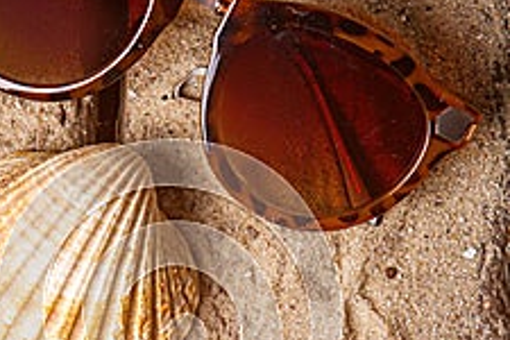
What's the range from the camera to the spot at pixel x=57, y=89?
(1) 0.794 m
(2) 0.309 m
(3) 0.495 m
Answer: 3
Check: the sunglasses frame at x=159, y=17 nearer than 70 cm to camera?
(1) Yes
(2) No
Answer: 1
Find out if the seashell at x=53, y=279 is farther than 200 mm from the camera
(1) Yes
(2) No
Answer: 1
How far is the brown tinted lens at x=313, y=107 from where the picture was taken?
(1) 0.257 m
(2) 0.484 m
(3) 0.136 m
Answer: 2
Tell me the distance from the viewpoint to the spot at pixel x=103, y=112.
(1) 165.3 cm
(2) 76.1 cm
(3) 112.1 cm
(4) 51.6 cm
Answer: 4
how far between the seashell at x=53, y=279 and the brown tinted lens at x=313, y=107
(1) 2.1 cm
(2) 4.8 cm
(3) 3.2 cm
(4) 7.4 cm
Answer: 4
